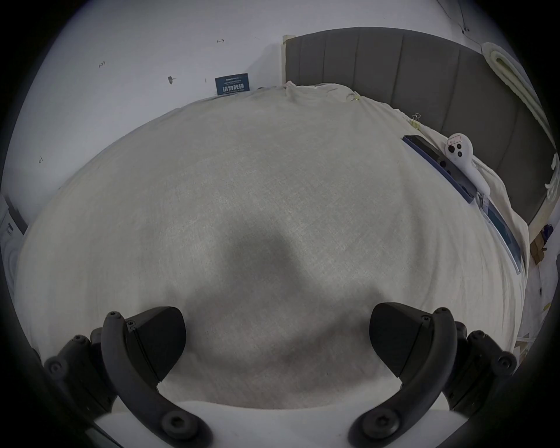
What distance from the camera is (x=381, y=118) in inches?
10.18

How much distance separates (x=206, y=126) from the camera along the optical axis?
24.8 centimetres

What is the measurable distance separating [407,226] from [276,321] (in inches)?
4.75

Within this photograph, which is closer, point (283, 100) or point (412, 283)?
point (412, 283)

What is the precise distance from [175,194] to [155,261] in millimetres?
69

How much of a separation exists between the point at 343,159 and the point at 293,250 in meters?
0.120

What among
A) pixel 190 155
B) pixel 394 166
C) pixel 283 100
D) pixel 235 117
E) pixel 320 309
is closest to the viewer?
pixel 320 309

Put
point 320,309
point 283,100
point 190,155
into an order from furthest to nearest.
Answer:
point 283,100, point 190,155, point 320,309

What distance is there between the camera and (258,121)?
0.237 metres

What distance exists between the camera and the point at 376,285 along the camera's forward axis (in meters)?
0.085

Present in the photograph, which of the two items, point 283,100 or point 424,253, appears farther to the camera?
point 283,100

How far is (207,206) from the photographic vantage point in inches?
4.89

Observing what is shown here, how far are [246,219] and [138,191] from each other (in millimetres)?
146

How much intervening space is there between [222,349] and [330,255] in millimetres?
82

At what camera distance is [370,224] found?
0.367 feet

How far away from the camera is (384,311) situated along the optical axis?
6.4 centimetres

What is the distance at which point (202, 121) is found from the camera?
278mm

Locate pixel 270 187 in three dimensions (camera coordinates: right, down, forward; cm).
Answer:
(-0.8, -3.0, 13.5)

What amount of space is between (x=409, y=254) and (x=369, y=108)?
38.4 centimetres

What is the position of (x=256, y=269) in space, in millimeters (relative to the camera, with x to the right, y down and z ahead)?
(-14, 27, 94)

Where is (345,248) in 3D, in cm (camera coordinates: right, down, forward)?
(4.2, 1.6, 10.1)

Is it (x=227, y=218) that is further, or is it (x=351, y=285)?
(x=227, y=218)

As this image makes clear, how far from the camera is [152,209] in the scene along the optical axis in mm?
124
